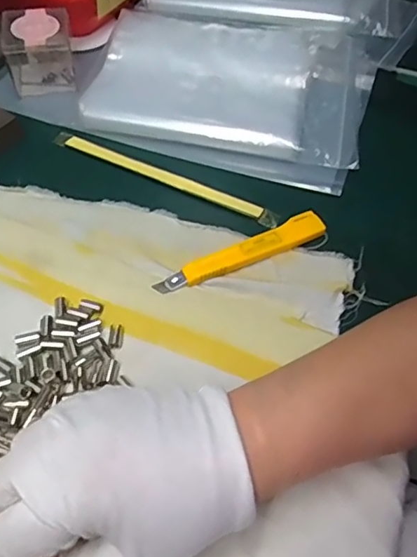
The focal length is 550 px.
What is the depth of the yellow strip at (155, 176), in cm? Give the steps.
Edges: (59, 134), (277, 222)
Actual size parallel to the image plane ≈ 19.0 cm
Size in the image = √((277 − 59)² + (222 − 134)²) = 235 px
Depth = focal length × actual size / size in the image = 550 × 19.0 / 235 = 44.5 cm
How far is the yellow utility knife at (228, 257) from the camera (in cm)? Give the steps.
Edges: (158, 292), (322, 219)
Actual size parallel to the image plane ≈ 12.9 cm
Size in the image = √((322 − 158)² + (292 − 219)²) = 180 px
Depth = focal length × actual size / size in the image = 550 × 12.9 / 180 = 39.4 cm
